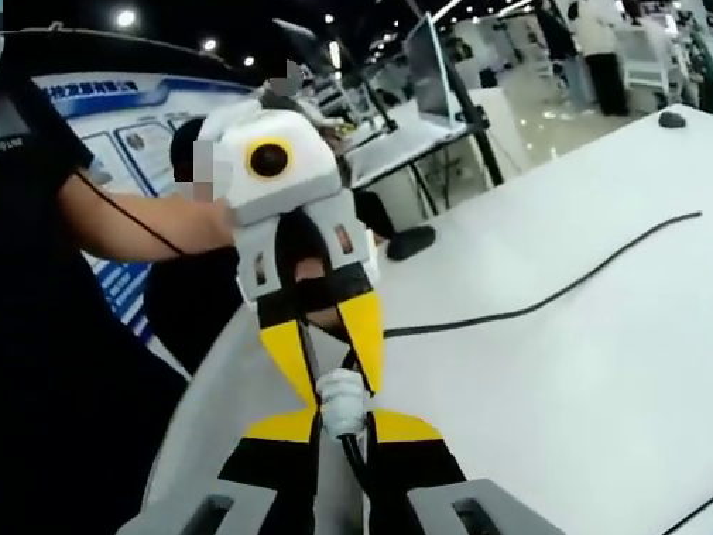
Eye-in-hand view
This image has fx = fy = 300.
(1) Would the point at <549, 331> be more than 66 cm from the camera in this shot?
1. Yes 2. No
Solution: 2.
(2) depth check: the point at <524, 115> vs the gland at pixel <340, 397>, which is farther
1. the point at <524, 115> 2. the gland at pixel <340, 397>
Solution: 1.
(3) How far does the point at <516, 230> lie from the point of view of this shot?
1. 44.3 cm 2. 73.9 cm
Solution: 1.
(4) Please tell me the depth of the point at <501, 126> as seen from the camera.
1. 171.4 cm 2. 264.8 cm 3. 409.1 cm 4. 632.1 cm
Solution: 1.
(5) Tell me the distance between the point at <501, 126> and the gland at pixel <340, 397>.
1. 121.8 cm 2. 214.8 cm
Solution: 2.
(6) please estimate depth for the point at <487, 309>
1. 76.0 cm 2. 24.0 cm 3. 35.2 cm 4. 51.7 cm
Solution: 3.
